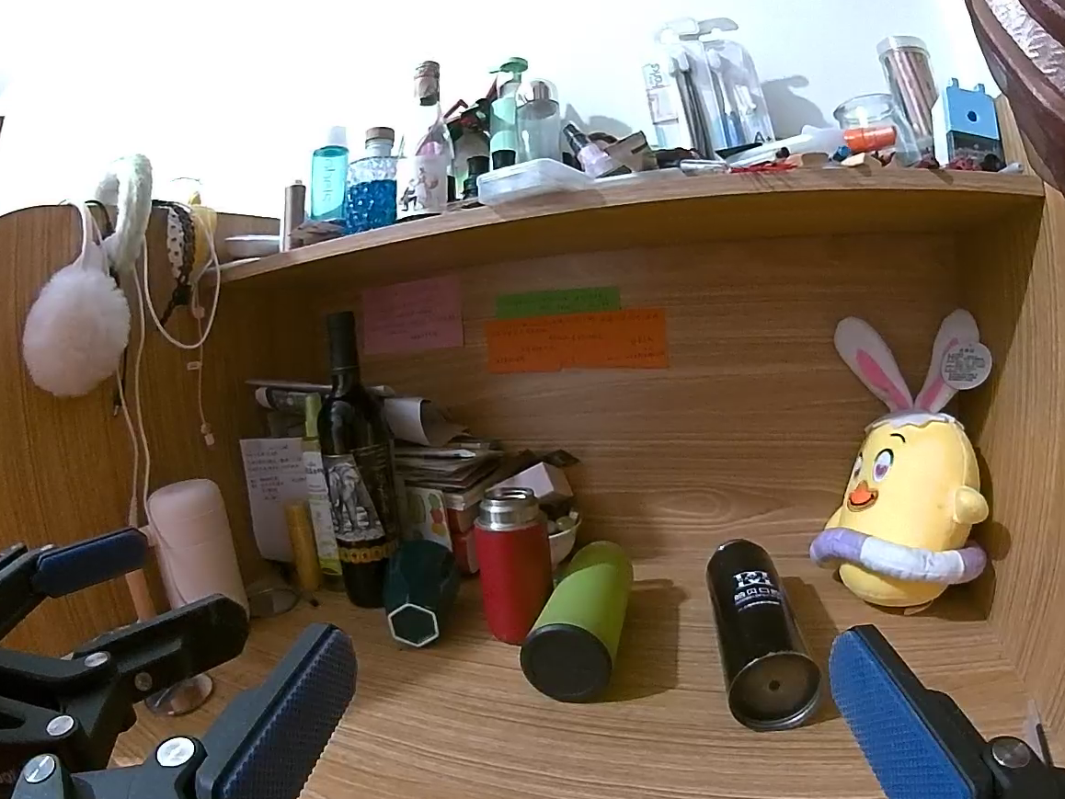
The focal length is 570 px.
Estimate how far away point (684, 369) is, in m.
0.58
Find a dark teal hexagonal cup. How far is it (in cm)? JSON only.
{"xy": [419, 591], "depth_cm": 46.0}
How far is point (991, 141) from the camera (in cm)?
30.4
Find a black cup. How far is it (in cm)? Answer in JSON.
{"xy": [760, 633], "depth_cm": 34.6}
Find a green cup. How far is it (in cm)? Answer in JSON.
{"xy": [578, 619], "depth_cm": 38.0}
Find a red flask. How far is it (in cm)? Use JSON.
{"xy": [511, 564], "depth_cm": 44.3}
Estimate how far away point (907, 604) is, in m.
0.43
